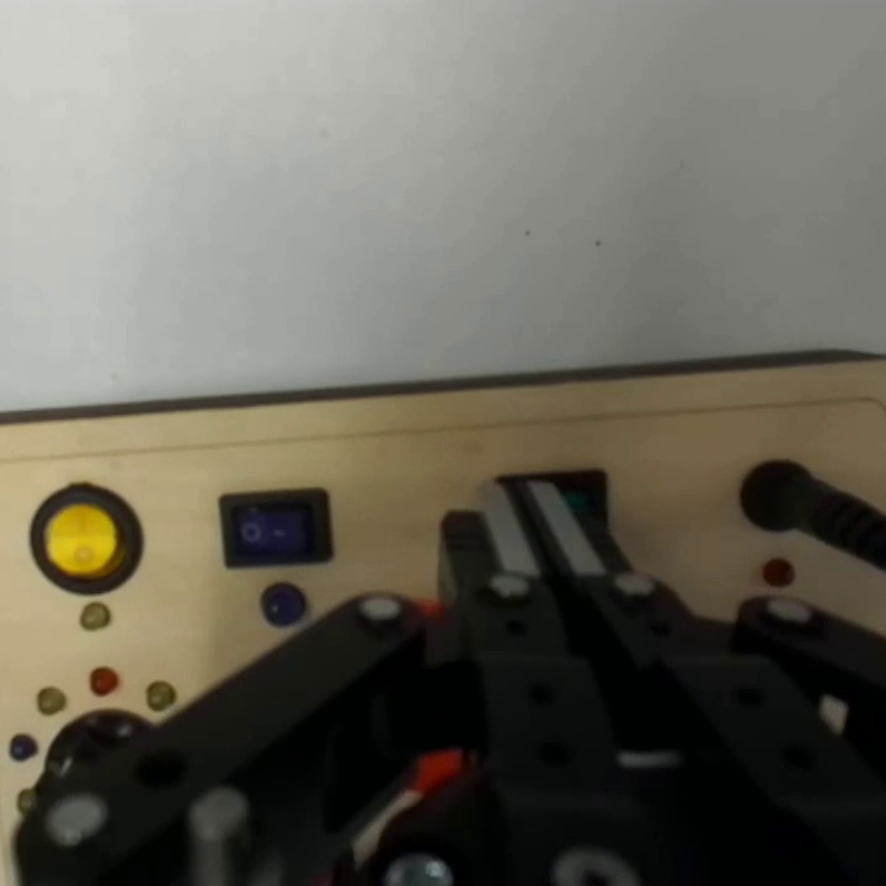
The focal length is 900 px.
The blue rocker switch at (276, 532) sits 17 centimetres from the camera.
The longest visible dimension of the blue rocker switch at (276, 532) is 2 centimetres.
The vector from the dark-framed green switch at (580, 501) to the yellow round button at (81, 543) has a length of 10 centimetres.
